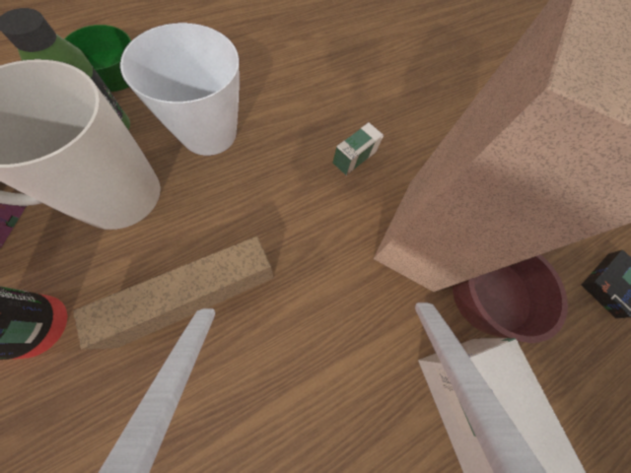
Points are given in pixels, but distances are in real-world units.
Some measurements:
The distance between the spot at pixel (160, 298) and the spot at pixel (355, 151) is 22 cm.
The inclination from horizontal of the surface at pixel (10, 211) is 90 deg.
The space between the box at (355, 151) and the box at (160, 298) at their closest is 13 cm.
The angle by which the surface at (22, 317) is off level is 90 deg.
